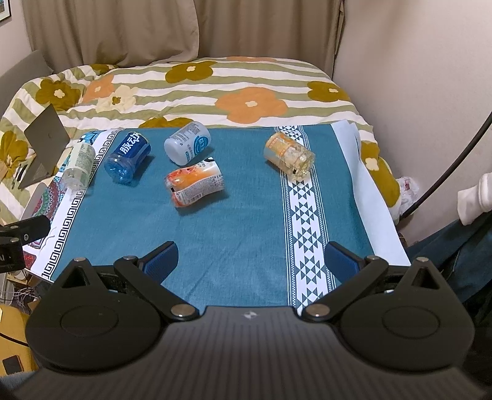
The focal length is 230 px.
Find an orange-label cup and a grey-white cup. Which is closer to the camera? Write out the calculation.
Orange-label cup: at (194, 185), depth ≈ 33.9 cm
Grey-white cup: at (188, 146), depth ≈ 39.6 cm
Compare the depths: 33.9 < 39.6
Closer: orange-label cup
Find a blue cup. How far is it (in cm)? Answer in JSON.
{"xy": [128, 158], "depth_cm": 37.1}
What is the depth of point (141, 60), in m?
1.27
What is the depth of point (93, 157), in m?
0.41
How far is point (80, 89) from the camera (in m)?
1.03
